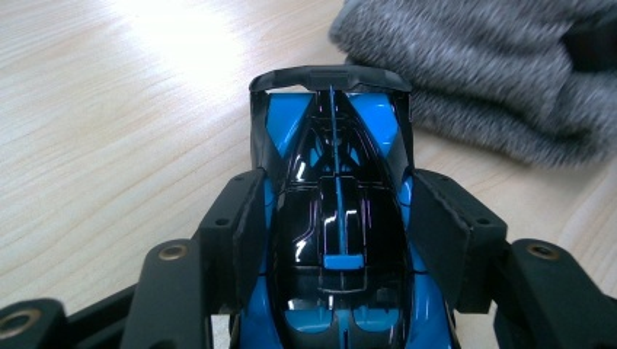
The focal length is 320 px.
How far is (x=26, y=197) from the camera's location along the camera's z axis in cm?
14.1

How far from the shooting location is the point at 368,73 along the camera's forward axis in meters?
0.127

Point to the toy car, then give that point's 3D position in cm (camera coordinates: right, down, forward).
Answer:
(338, 240), at (0.8, 1.8, 8.6)

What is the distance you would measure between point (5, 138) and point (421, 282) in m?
0.203

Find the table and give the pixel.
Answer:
[109,131]

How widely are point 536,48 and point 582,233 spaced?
0.082 metres

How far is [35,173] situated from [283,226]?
135mm

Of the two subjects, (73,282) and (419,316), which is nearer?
(419,316)

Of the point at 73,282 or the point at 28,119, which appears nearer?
the point at 73,282

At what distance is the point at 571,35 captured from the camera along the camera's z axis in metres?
0.130

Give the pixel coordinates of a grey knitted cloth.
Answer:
(494, 80)

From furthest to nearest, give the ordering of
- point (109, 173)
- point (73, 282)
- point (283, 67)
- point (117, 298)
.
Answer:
point (283, 67)
point (109, 173)
point (73, 282)
point (117, 298)

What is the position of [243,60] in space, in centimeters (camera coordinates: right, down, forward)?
(-4.0, -7.0, 19.3)

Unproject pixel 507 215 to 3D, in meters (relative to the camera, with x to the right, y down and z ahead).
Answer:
(0.088, 0.018, 0.139)

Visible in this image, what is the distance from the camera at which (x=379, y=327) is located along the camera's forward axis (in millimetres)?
79

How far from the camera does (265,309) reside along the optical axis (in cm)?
8.1

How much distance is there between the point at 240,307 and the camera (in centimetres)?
7.2

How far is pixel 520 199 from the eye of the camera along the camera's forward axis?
143 mm

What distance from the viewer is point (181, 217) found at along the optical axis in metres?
0.136

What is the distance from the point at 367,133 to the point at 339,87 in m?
0.025
